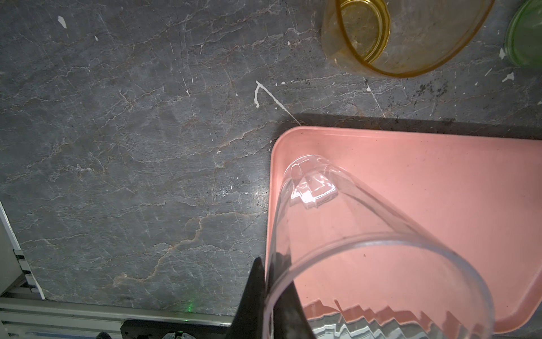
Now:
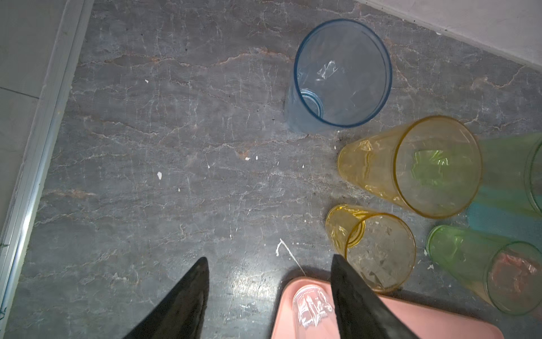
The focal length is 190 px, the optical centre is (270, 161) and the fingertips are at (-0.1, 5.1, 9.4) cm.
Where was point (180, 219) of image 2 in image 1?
[116, 83]
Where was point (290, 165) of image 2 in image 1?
out of view
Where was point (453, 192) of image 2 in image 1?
out of view
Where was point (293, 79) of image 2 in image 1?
out of view
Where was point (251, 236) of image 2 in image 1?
[215, 86]
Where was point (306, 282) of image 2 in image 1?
[303, 131]
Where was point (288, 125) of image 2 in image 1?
out of view
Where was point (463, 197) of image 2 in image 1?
out of view
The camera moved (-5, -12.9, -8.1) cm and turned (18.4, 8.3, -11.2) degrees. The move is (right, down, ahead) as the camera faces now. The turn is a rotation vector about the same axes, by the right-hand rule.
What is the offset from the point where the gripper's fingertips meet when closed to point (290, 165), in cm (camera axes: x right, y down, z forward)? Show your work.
In image 1: out of view, so can't triangulate
Depth by eye ≈ 29.3 cm
Right of the camera = (x - centre x) × depth / focal length = (290 - 270) × 29.3 / 190 = 3.1 cm
Down from the camera = (y - centre y) × depth / focal length = (165 - 161) × 29.3 / 190 = 0.6 cm
Offset = (right, down, depth) - fingertips = (3.1, 0.6, 29.3) - (-0.1, 5.1, 9.4) = (3.2, -4.5, 19.9) cm
Would the fingertips close on that exact spot? no
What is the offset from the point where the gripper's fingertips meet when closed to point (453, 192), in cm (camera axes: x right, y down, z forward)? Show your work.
In image 1: out of view, so can't triangulate
Depth by eye ≈ 17.4 cm
Right of the camera = (x - centre x) × depth / focal length = (453 - 270) × 17.4 / 190 = 16.8 cm
Down from the camera = (y - centre y) × depth / focal length = (192 - 161) × 17.4 / 190 = 2.8 cm
Offset = (right, down, depth) - fingertips = (16.8, 2.8, 17.4) - (-0.1, 5.1, 9.4) = (16.9, -2.3, 8.0) cm
Would the fingertips close on that exact spot? no
